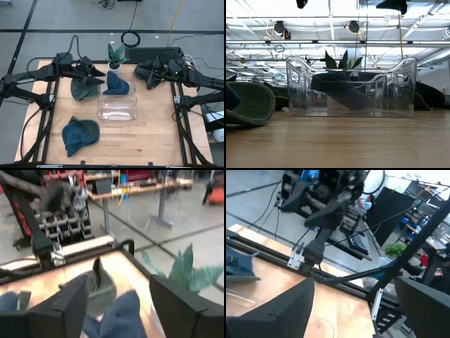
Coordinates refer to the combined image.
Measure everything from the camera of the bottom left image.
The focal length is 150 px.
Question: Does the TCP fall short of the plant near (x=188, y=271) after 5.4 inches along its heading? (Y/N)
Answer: Y

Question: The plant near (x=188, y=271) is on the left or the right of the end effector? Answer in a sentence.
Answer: The plant near (x=188, y=271) lies to the gripper's right.

